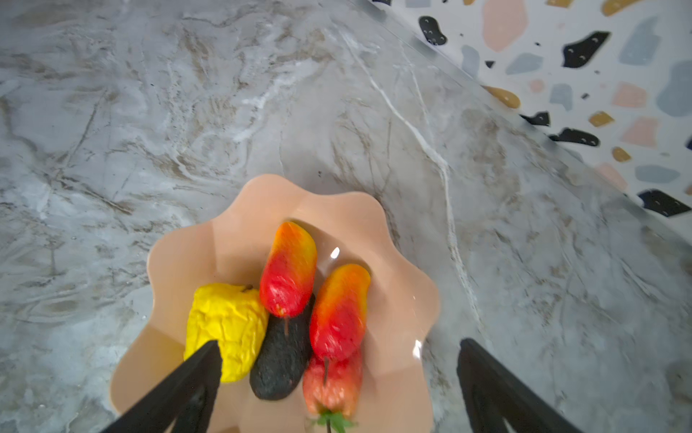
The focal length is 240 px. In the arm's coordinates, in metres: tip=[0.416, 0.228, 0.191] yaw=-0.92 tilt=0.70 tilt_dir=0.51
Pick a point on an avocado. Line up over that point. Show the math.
Avocado: at (284, 355)
Going straight down, the gripper lands at: (322, 311)
Error right in the picture ≈ -0.030 m
Error up in the picture ≈ -0.034 m
Picture right, in the arm's axes = (cos(yaw), sin(yaw)) = (cos(-0.92), sin(-0.92)) = (0.606, -0.796)
Picture up, in the arm's axes = (-sin(yaw), cos(yaw)) = (0.796, 0.606)
Move = error right · picture right + error up · picture up = -0.030 · (0.606, -0.796) + (-0.034) · (0.796, 0.606) = (-0.045, 0.003) m
Target = tip + move = (0.416, 0.228) + (-0.045, 0.003) = (0.371, 0.231) m
Length of the move = √((-0.045)² + 0.003²) = 0.045 m
Lined up to begin with (within 0.02 m)? 0.045 ≥ 0.02, so no
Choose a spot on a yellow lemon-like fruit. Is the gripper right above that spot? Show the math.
Yellow lemon-like fruit: at (229, 316)
Going straight down, the gripper lands at: (322, 311)
Error right in the picture ≈ -0.070 m
Error up in the picture ≈ -0.001 m
Picture right, in the arm's axes = (cos(yaw), sin(yaw)) = (cos(-0.92), sin(-0.92)) = (0.606, -0.796)
Picture up, in the arm's axes = (-sin(yaw), cos(yaw)) = (0.796, 0.606)
Move = error right · picture right + error up · picture up = -0.070 · (0.606, -0.796) + (-0.001) · (0.796, 0.606) = (-0.043, 0.055) m
Target = tip + move = (0.416, 0.228) + (-0.043, 0.055) = (0.373, 0.283) m
Length of the move = √((-0.043)² + 0.055²) = 0.070 m
Lined up (within 0.02 m)? 0.070 ≥ 0.02, so no
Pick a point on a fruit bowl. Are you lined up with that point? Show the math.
Fruit bowl: at (220, 250)
Going straight down, the gripper lands at: (322, 311)
Error right in the picture ≈ -0.094 m
Error up in the picture ≈ 0.049 m
Picture right, in the arm's axes = (cos(yaw), sin(yaw)) = (cos(-0.92), sin(-0.92)) = (0.606, -0.796)
Picture up, in the arm's axes = (-sin(yaw), cos(yaw)) = (0.796, 0.606)
Move = error right · picture right + error up · picture up = -0.094 · (0.606, -0.796) + 0.049 · (0.796, 0.606) = (-0.018, 0.105) m
Target = tip + move = (0.416, 0.228) + (-0.018, 0.105) = (0.398, 0.333) m
Length of the move = √((-0.018)² + 0.105²) = 0.107 m
Lined up (within 0.02 m)? 0.107 ≥ 0.02, so no
